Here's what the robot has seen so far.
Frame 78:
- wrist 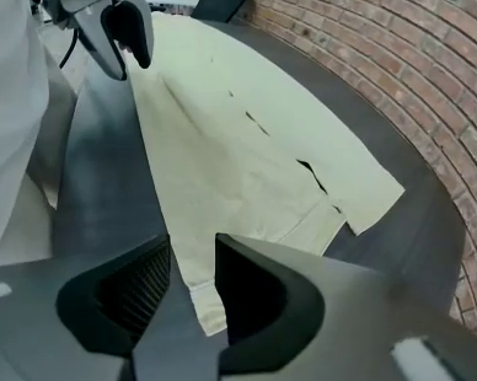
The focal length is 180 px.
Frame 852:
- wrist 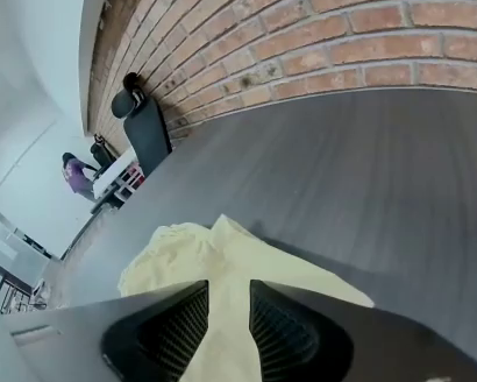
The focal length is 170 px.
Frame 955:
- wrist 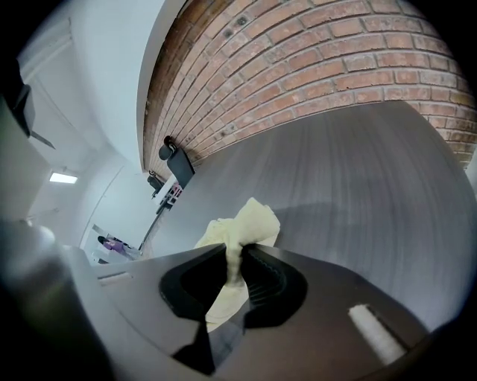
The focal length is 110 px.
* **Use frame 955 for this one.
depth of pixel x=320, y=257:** 130mm
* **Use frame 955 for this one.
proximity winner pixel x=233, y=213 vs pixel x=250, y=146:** pixel x=233, y=213
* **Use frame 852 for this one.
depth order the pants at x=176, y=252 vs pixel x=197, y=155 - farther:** pixel x=197, y=155
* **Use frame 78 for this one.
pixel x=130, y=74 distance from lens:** 243mm
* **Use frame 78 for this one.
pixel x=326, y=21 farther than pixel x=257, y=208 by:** 336mm
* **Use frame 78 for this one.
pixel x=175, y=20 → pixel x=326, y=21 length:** 607mm
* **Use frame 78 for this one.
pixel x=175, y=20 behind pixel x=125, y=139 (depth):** 311mm
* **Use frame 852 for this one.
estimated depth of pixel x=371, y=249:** 140mm
